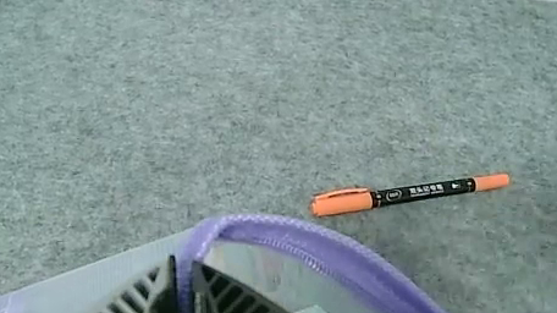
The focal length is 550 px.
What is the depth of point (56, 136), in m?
0.315
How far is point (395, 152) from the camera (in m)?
0.330
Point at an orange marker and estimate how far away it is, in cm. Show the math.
Pixel: (347, 199)
Endpoints: (310, 206), (508, 177)
Apparent size = sqrt((508 - 310)^2 + (206 - 177)^2) = 200 px
Physical size: about 12.0 cm
Depth = focal length * physical size / apparent size = 550 * 12.0 / 200 = 33.0 cm
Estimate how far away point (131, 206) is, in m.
0.305
